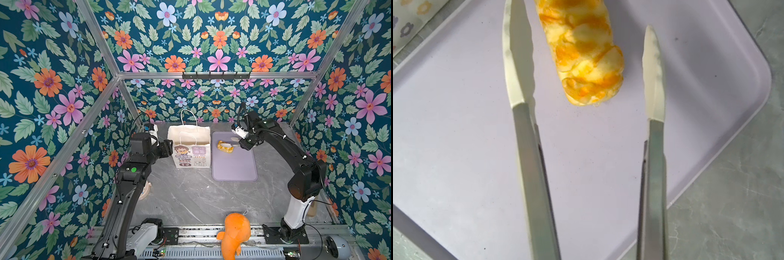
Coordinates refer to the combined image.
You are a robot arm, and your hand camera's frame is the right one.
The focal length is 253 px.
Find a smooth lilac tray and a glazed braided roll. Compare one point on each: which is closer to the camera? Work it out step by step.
Smooth lilac tray: at (438, 150), depth ≈ 23.8 cm
Glazed braided roll: at (579, 33), depth ≈ 20.7 cm
Comparison: 20.7 < 23.8
Answer: glazed braided roll
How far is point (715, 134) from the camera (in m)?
0.289
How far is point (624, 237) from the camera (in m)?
0.282
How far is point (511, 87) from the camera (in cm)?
9.4
